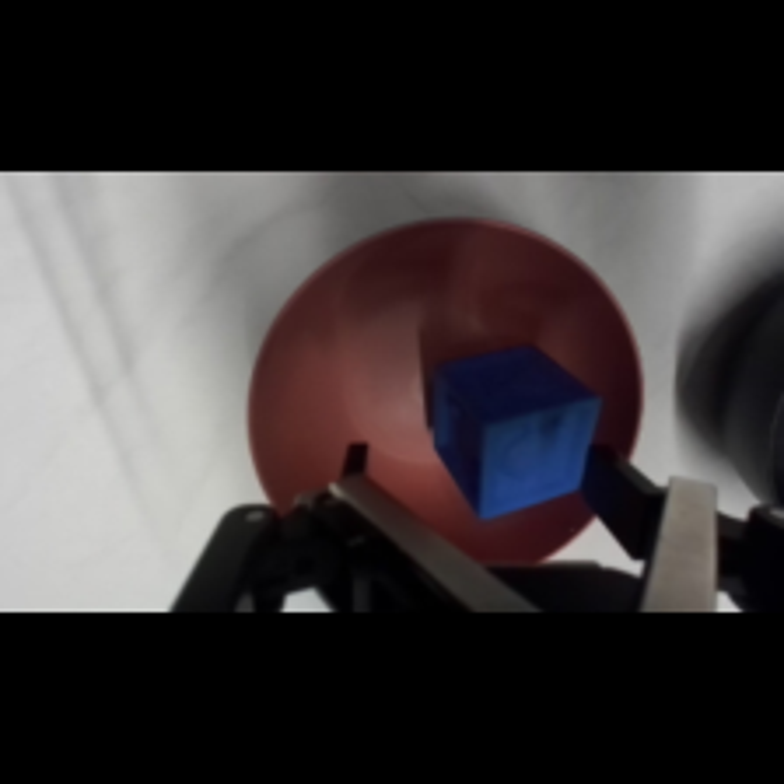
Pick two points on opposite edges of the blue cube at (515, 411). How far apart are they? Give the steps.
True size ≈ 7.7 cm
Edge pixels: (503, 350), (534, 505)
Apparent size = √((534 − 503)² + (505 − 350)²) = 158 px
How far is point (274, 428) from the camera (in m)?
0.19
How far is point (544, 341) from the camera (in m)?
0.22
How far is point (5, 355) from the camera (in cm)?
22.0
